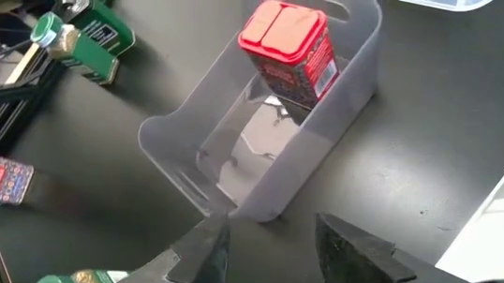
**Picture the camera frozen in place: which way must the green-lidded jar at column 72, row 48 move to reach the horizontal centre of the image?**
right

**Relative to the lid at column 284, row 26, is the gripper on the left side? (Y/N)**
Y

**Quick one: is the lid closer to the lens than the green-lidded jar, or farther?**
closer

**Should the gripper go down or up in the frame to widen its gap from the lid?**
down

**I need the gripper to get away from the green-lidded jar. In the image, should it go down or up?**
down

